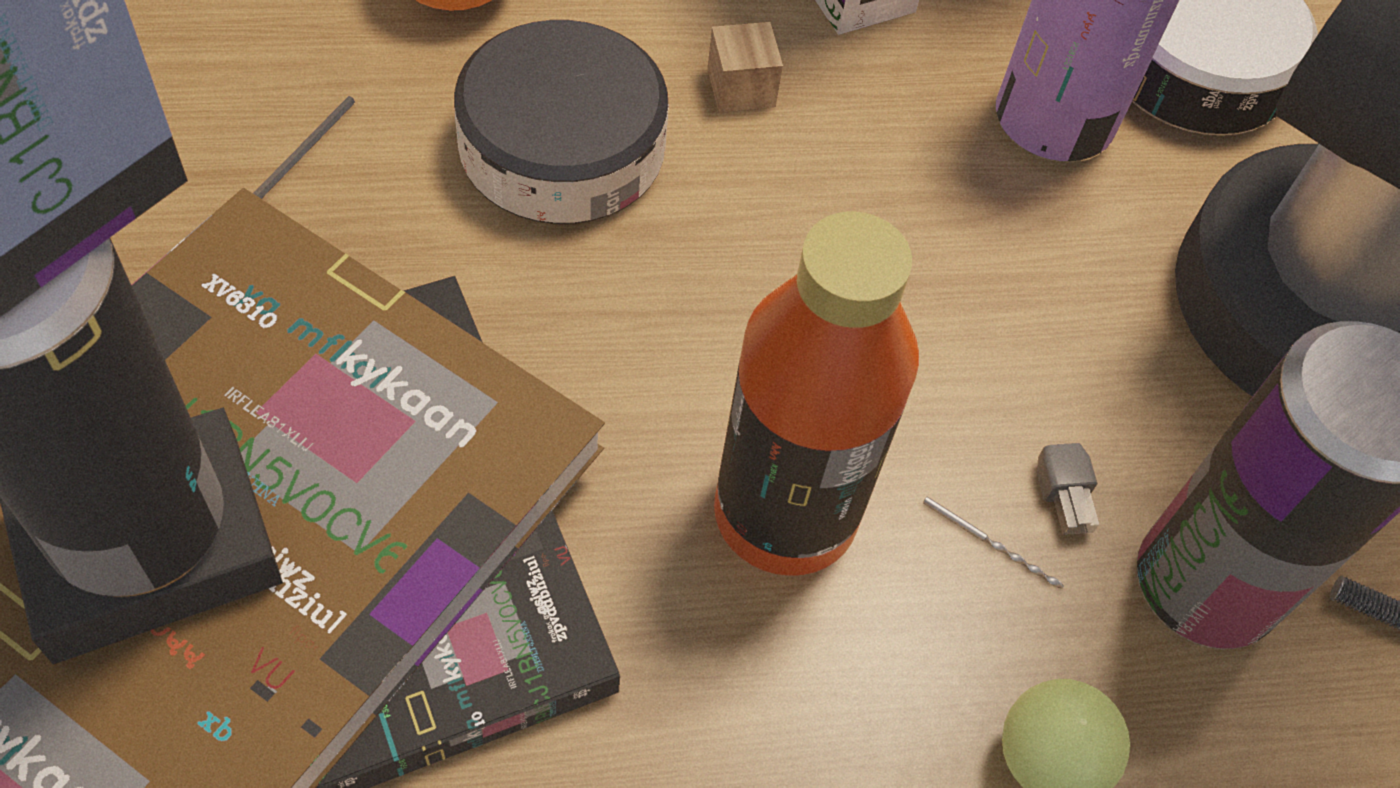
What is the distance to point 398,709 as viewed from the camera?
463mm

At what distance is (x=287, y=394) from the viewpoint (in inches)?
19.57

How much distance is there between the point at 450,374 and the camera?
0.506 meters

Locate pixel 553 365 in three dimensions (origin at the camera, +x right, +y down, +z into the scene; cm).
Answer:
(-5.5, -1.1, 55.3)

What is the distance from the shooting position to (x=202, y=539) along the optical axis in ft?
1.415

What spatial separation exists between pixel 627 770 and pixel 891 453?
0.154 metres

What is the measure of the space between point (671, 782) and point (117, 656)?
0.580 feet

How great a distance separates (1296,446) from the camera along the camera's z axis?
41.2cm

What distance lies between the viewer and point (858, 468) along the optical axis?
0.453 meters

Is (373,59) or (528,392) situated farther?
(373,59)

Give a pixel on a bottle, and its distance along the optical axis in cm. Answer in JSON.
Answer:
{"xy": [818, 398], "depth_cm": 41.9}

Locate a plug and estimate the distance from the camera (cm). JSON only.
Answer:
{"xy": [1069, 486], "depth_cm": 52.8}

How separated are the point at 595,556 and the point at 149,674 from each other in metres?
0.151

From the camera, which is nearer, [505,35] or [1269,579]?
[1269,579]

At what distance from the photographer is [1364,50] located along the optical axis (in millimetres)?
458

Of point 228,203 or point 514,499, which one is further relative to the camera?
point 228,203

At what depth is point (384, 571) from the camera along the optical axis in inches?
18.36

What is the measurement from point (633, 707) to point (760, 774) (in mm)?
47

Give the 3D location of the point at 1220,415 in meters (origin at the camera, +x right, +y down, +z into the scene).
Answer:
(0.201, 0.008, 0.564)
